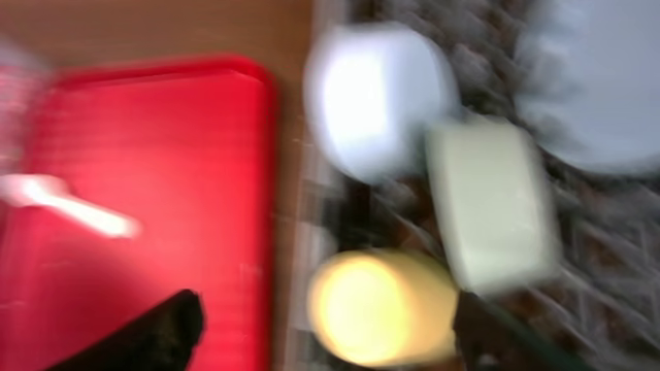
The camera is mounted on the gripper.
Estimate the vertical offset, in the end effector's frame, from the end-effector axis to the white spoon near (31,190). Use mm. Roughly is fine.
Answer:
down by 85 mm
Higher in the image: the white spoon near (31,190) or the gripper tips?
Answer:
the white spoon near (31,190)
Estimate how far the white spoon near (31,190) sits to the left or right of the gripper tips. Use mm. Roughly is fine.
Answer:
left by 327 mm
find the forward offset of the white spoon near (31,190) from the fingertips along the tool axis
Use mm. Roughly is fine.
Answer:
255 mm
